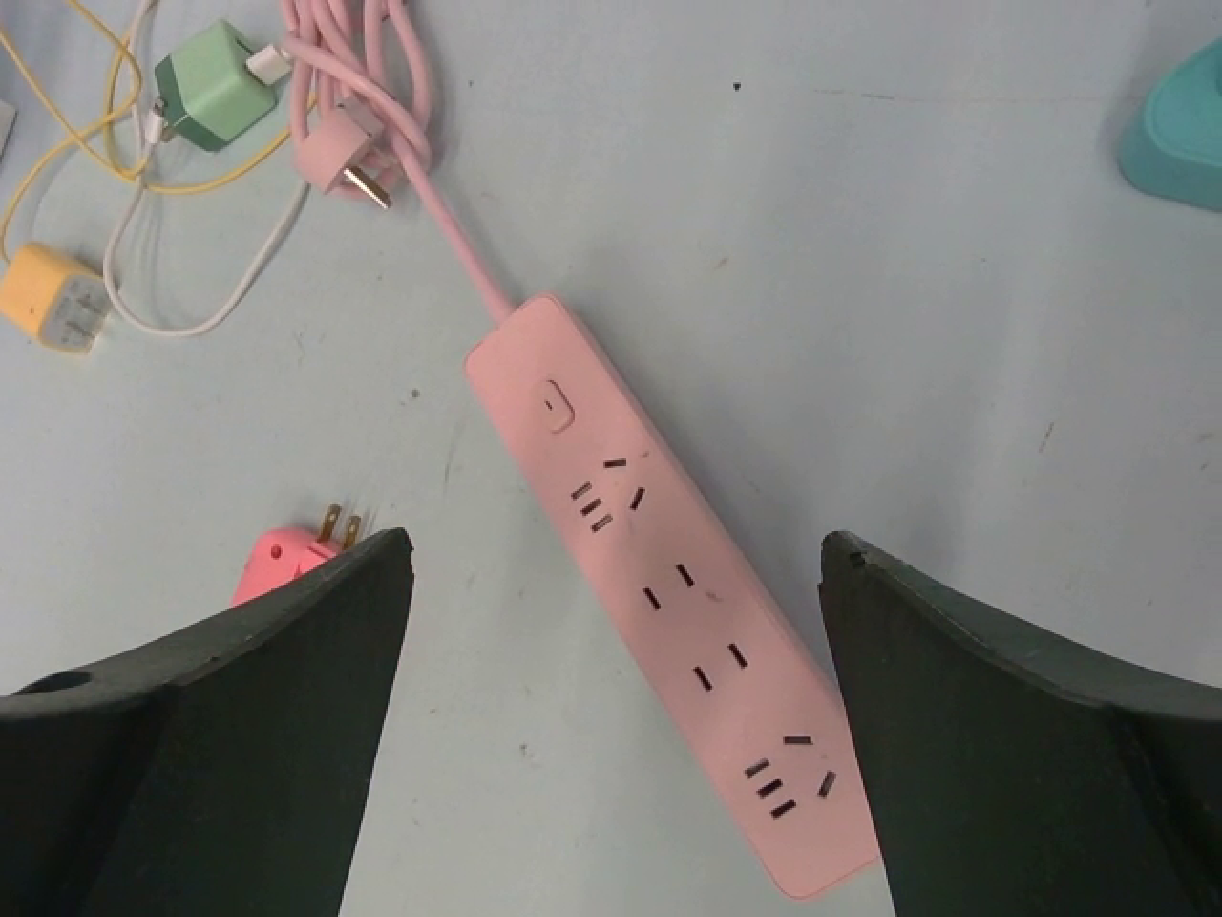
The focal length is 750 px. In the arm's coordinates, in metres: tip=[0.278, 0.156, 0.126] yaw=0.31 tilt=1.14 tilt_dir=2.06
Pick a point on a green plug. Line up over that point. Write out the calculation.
Green plug: at (214, 96)
Where the gripper would land: (713, 573)
Gap right in the picture ≈ -0.225 m
Gap up in the picture ≈ 0.222 m
Picture right, in the arm's axes = (cos(yaw), sin(yaw)) = (cos(0.31), sin(0.31)) = (0.952, 0.305)
Picture up, in the arm's axes = (-sin(yaw), cos(yaw)) = (-0.305, 0.952)
Move = gap right * picture right + gap up * picture up = -0.225 * (0.952, 0.305) + 0.222 * (-0.305, 0.952) = (-0.282, 0.143) m
New position = tip + move = (0.278, 0.156) + (-0.282, 0.143) = (-0.004, 0.299) m
Length of the move = sqrt((-0.282)^2 + 0.143^2) = 0.316 m
Lined up before moving (within 0.02 m)? 0.316 >= 0.02, so no
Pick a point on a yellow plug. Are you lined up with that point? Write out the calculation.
Yellow plug: at (52, 297)
Where the gripper would land: (713, 573)
Gap right in the picture ≈ -0.318 m
Gap up in the picture ≈ 0.139 m
Picture right, in the arm's axes = (cos(yaw), sin(yaw)) = (cos(0.31), sin(0.31)) = (0.952, 0.305)
Picture up, in the arm's axes = (-sin(yaw), cos(yaw)) = (-0.305, 0.952)
Move = gap right * picture right + gap up * picture up = -0.318 * (0.952, 0.305) + 0.139 * (-0.305, 0.952) = (-0.345, 0.035) m
New position = tip + move = (0.278, 0.156) + (-0.345, 0.035) = (-0.067, 0.191) m
Length of the move = sqrt((-0.345)^2 + 0.035^2) = 0.347 m
Lined up (within 0.02 m)? 0.347 >= 0.02, so no
